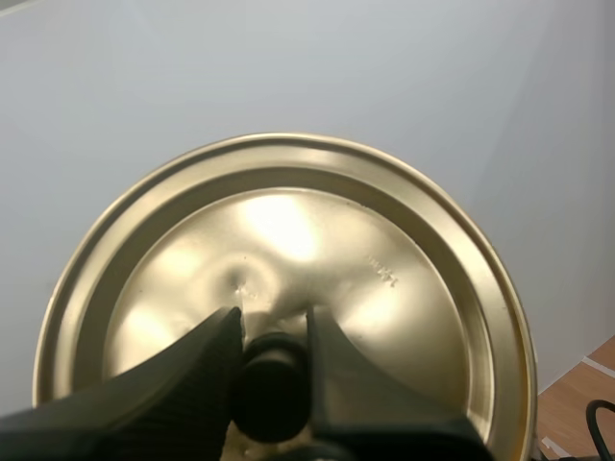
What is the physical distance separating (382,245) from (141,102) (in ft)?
1.188

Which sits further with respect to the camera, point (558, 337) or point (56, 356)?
point (558, 337)

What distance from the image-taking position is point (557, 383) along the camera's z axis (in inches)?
24.71

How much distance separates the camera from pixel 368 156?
14.1cm

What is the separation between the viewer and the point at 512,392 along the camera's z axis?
12.9 centimetres

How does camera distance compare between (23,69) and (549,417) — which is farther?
(549,417)

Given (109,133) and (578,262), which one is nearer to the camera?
(109,133)

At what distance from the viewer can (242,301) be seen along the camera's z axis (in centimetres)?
14.3

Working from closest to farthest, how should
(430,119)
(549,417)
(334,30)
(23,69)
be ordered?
(23,69) < (334,30) < (430,119) < (549,417)

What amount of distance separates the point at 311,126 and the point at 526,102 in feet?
1.054

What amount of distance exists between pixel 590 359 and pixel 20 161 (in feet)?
2.848

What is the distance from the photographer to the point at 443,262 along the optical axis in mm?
140

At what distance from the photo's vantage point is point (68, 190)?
392 mm

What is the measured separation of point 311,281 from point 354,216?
30mm

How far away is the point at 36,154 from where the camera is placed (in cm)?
38.0

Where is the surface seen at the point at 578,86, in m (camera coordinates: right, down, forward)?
(0.395, -0.214, 0.553)

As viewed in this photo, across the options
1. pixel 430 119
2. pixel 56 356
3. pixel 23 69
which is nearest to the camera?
pixel 56 356

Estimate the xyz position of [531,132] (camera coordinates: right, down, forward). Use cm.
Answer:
(31.7, -14.2, 54.0)

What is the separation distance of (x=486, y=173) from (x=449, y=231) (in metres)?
0.444

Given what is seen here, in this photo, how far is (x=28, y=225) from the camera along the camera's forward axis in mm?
384

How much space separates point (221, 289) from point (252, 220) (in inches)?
1.14

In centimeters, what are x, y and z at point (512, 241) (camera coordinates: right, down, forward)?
(29.9, 1.8, 56.0)

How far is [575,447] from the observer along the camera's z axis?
0.532 meters
